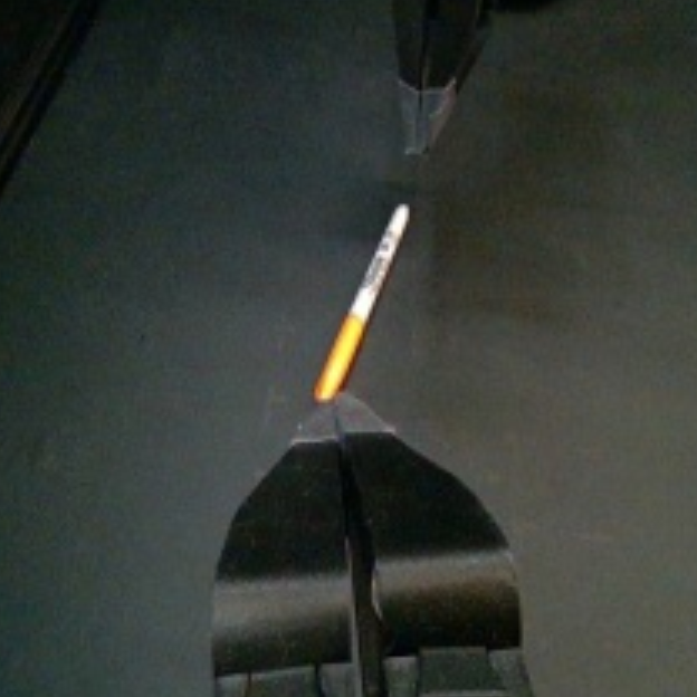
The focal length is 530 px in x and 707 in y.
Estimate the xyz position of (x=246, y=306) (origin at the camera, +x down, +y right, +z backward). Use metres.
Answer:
(-0.021, -0.067, -0.341)

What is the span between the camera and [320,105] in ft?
1.392

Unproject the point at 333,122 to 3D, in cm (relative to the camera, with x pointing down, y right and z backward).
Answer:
(-13.4, -1.2, -41.5)

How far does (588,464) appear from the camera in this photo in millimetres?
290

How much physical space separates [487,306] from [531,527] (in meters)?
0.108

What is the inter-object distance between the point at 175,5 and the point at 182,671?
1.479 feet

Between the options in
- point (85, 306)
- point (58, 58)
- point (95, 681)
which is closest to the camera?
point (95, 681)

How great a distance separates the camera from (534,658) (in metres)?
0.249

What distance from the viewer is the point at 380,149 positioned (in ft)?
1.309

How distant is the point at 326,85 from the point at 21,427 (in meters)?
0.299

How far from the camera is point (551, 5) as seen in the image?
46.3 cm

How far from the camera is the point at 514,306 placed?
335 millimetres

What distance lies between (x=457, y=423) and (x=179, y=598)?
0.545 feet

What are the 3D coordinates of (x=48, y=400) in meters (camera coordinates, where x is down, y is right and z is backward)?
(0.024, -0.188, -0.318)

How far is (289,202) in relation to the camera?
1.243 feet

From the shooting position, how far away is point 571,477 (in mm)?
287

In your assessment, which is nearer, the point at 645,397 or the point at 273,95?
the point at 645,397

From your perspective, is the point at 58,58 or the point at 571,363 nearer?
the point at 571,363

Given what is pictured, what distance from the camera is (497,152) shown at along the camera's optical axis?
39.2cm

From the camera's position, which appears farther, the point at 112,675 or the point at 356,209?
the point at 356,209

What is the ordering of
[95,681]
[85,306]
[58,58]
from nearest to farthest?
1. [95,681]
2. [85,306]
3. [58,58]

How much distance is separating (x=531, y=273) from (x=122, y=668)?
0.292m

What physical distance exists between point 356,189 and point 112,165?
0.642 ft
